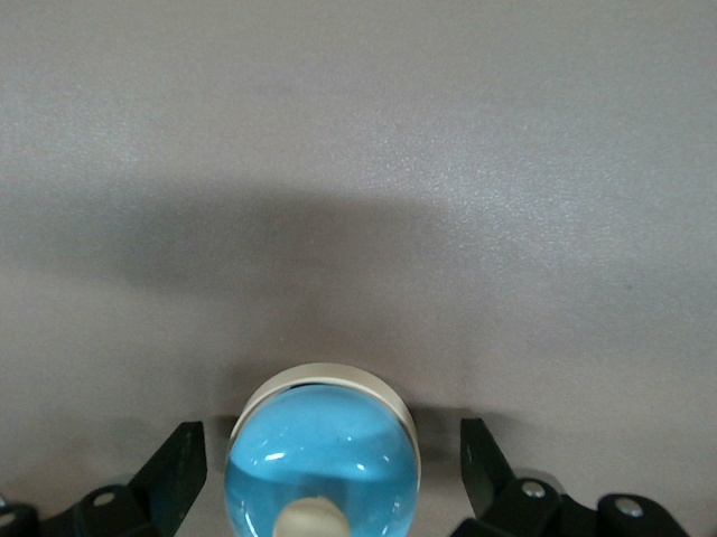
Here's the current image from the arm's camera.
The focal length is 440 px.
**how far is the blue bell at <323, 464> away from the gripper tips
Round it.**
5 centimeters from the fingertips.

